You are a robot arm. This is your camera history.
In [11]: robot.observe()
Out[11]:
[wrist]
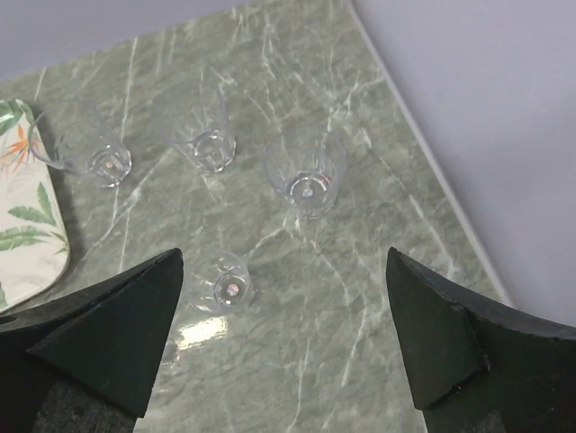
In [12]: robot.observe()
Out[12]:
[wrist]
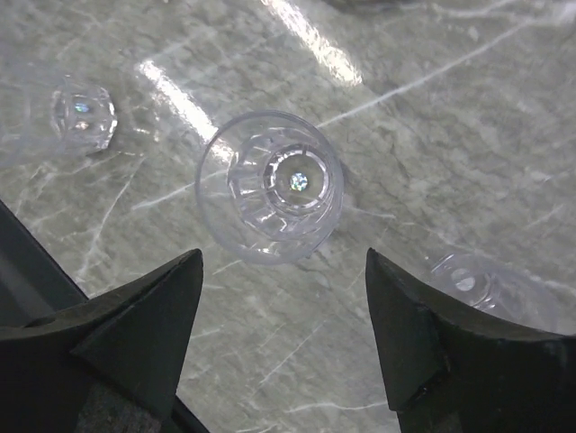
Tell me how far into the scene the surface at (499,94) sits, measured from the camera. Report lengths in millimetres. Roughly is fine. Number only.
236

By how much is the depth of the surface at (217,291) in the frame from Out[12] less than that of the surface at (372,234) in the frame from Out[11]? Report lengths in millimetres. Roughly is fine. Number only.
108

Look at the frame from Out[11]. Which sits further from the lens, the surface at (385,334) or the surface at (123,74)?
surface at (123,74)

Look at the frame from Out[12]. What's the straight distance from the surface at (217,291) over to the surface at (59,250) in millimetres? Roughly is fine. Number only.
167

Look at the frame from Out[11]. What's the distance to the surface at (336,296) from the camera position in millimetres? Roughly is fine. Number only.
395

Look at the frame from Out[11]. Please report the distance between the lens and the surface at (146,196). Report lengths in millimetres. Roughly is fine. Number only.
458

